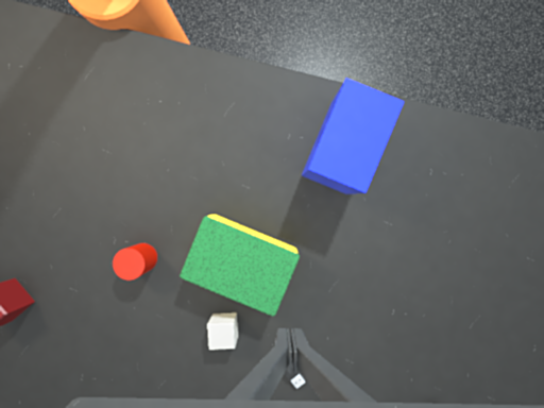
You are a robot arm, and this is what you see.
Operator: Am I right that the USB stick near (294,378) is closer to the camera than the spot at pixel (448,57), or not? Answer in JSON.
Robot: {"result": true}
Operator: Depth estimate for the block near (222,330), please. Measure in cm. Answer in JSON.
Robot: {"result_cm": 28.2}
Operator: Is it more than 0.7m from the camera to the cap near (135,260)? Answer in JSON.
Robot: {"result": false}
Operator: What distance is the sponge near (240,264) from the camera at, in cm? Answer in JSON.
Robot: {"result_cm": 26.9}
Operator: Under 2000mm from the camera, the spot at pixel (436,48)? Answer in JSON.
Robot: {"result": true}
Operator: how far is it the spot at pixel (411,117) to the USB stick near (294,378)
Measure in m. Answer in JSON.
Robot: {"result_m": 0.318}
